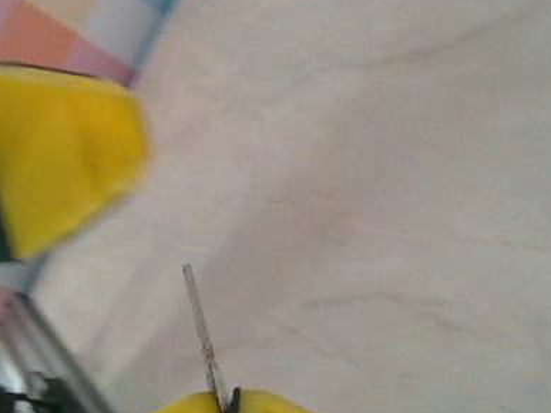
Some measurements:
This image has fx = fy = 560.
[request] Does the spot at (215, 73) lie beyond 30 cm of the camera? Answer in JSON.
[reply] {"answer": true}
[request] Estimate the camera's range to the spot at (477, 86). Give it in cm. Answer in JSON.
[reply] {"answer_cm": 36.8}
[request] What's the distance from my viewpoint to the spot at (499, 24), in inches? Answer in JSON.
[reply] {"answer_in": 14.7}
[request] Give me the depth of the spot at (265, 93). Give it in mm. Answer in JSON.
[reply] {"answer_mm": 516}
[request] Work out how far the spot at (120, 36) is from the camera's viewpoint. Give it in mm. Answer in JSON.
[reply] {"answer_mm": 753}
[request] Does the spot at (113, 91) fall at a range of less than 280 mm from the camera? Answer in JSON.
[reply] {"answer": true}
